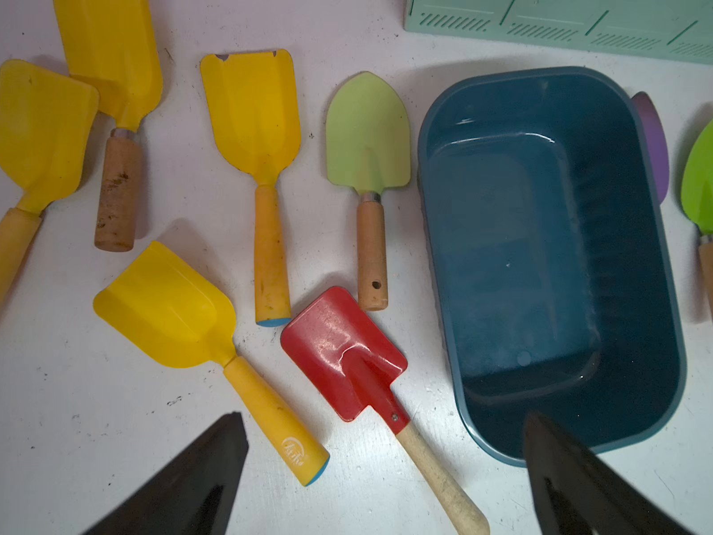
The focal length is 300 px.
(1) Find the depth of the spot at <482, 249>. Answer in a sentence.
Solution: The depth of the spot at <482, 249> is 255 mm.
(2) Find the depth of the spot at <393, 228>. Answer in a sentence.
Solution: The depth of the spot at <393, 228> is 258 mm.
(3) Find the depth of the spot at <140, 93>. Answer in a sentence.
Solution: The depth of the spot at <140, 93> is 249 mm.
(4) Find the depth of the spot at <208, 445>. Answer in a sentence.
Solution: The depth of the spot at <208, 445> is 82 mm.
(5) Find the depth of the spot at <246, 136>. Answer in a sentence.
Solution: The depth of the spot at <246, 136> is 247 mm.
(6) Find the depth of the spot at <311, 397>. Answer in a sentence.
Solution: The depth of the spot at <311, 397> is 253 mm.
